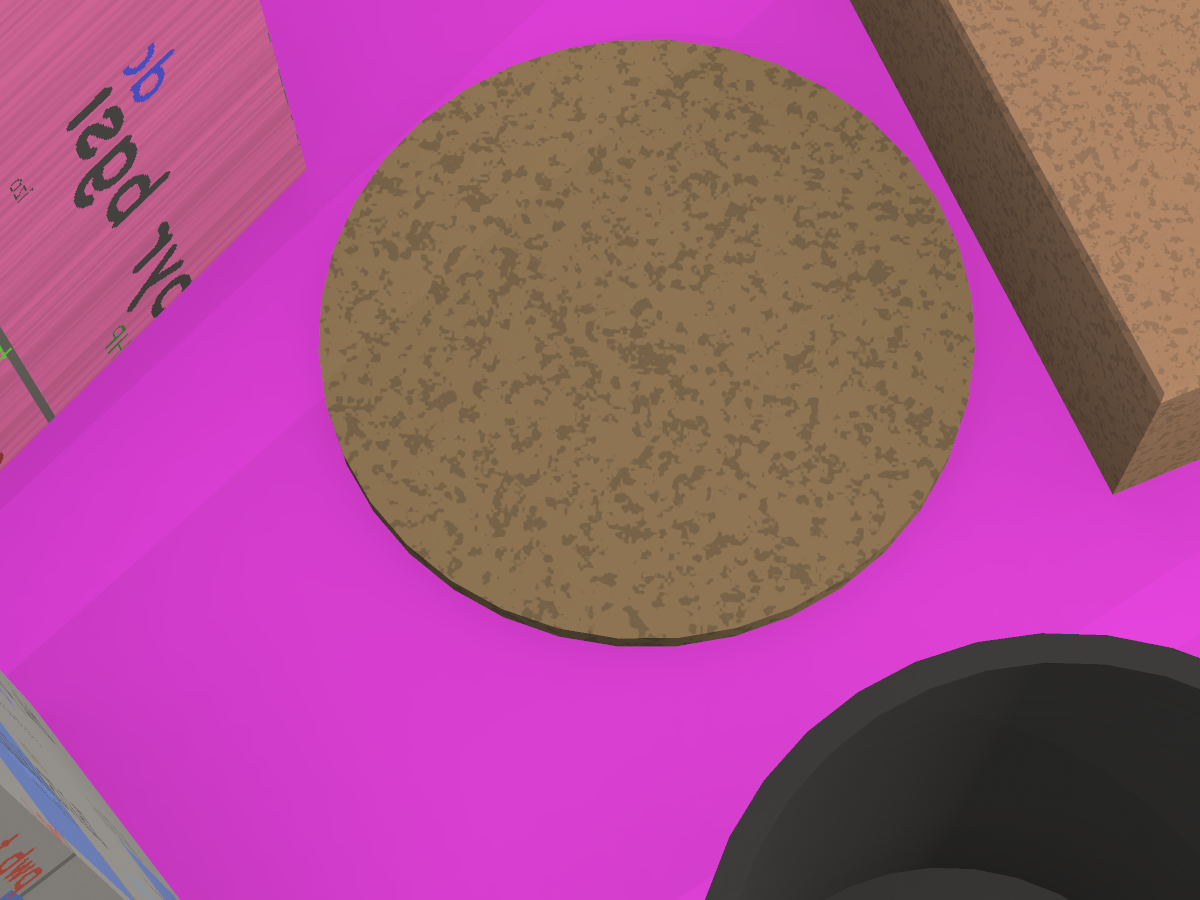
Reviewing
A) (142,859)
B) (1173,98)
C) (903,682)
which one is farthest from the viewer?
(1173,98)

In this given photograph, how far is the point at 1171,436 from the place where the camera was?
1.091 feet

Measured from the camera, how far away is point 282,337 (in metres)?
0.361

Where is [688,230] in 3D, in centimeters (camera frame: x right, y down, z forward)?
(1.3, -3.3, 36.2)

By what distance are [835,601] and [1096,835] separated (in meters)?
0.064

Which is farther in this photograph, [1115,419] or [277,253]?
[277,253]

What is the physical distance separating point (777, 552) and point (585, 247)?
0.056 meters

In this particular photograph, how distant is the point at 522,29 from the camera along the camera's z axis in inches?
14.94

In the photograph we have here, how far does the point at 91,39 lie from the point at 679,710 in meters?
0.122

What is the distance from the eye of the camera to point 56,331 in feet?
1.113

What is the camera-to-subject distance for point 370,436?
0.350m

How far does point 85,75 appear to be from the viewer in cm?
30.2

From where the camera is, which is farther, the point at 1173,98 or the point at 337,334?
the point at 337,334

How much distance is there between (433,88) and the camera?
0.376 meters

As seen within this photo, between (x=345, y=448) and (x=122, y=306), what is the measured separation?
39 millimetres

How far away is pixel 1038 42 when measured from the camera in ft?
1.099

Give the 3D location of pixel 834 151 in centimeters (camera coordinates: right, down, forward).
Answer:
(3.6, -4.6, 36.6)
